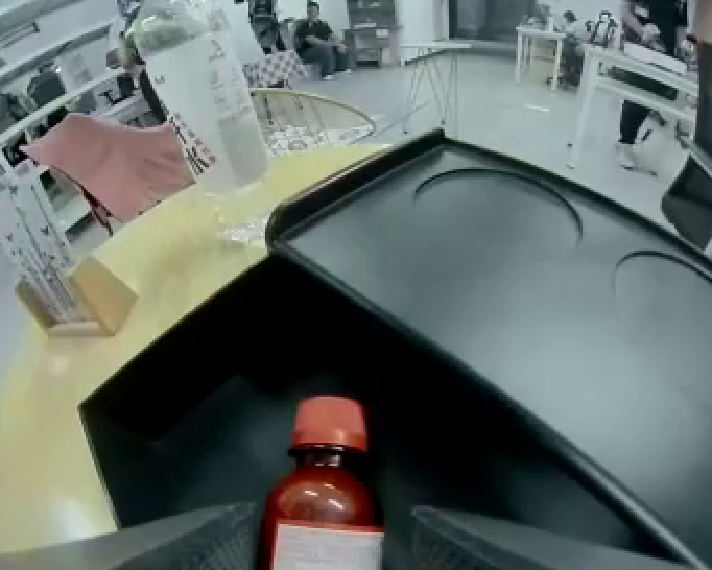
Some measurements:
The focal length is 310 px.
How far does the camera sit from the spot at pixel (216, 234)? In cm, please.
Approximately 30.0 centimeters.
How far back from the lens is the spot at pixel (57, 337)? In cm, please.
Depth: 22.2 centimeters.
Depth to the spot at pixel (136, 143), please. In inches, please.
Roughly 50.0 inches from the viewpoint.
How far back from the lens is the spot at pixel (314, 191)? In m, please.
The depth is 0.164 meters.
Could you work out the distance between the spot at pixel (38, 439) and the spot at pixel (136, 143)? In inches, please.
That's roughly 62.5 inches.
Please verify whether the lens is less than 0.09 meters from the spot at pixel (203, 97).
no
